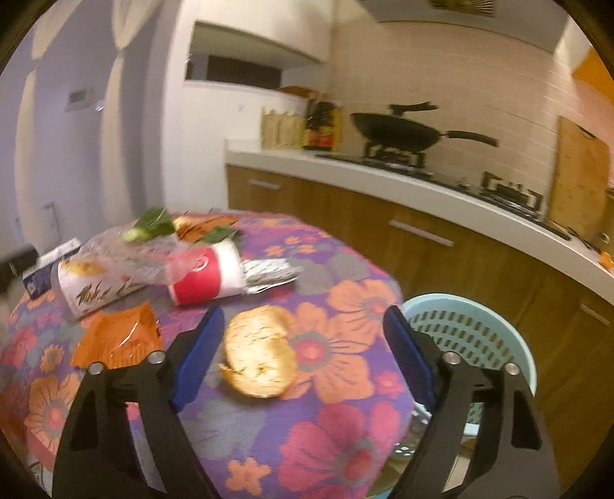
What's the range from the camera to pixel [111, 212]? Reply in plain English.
Pixel [111, 212] sits about 753 mm away.

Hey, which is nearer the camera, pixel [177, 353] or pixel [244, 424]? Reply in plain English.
Pixel [177, 353], I think.

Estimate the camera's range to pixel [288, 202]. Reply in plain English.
669 mm or so.

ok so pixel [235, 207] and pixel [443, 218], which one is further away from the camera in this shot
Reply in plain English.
Pixel [235, 207] is deeper.

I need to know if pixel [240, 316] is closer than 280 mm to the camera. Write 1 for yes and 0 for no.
1

